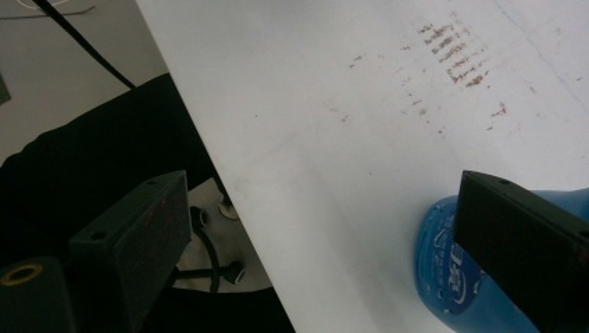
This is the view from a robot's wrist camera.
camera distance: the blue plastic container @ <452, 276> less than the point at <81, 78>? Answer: yes
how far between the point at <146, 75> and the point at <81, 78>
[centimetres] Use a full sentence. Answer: In the real scene, the point at <146, 75> and the point at <81, 78> are separated by 24.2 centimetres, point to point.
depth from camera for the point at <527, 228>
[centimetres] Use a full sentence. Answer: The depth of the point at <527, 228> is 7.0 centimetres.
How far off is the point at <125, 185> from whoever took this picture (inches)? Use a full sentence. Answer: The z-distance from the camera to the point at <125, 185> is 14.9 inches.
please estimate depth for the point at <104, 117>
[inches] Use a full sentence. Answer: From the lens, the point at <104, 117> is about 15.7 inches away.
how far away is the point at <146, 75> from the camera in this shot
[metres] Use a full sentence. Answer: The range from the camera to the point at <146, 75> is 1.052 metres.
